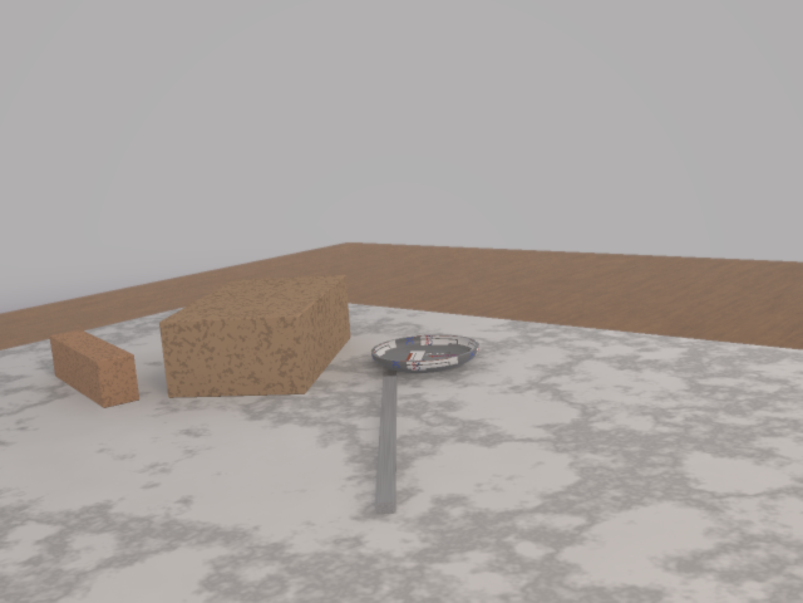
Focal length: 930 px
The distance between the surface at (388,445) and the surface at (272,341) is 17.2cm.
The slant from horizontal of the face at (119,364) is 89 degrees.
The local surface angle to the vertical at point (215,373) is 0 degrees.
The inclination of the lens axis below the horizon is 11 degrees.
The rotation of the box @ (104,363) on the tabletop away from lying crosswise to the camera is 55 degrees.
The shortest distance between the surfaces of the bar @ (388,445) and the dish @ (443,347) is 1.5cm.
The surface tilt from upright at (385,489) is 90 degrees.
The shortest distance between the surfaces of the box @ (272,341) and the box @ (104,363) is 2.2cm.
